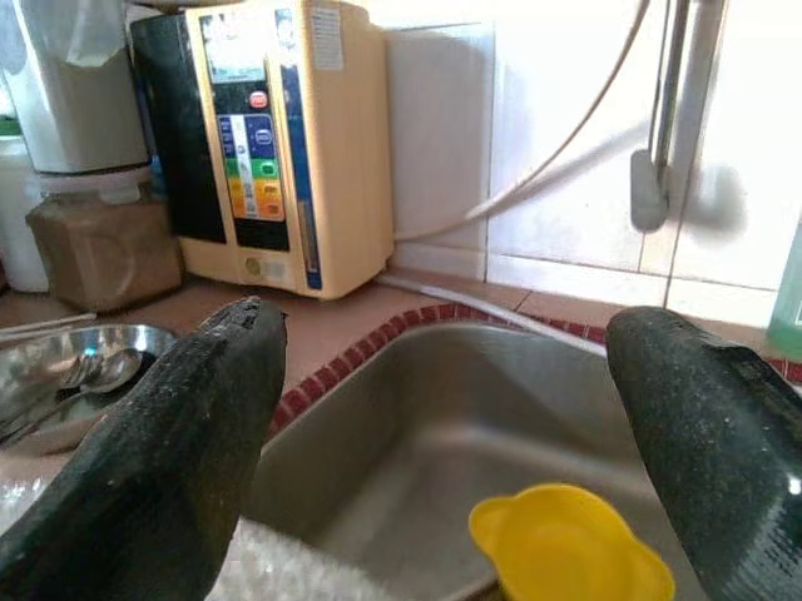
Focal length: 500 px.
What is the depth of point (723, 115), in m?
0.424
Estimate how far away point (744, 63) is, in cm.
40.6
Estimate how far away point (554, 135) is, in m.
0.498
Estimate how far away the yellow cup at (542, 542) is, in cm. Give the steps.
Physical size ≈ 13.2 cm
Endpoints: (474, 542), (642, 542)
Size in pixels = 642 − 474 = 168 px
Depth = focal length × physical size ÷ size in pixels = 500 × 13.2 ÷ 168 = 39.3 cm
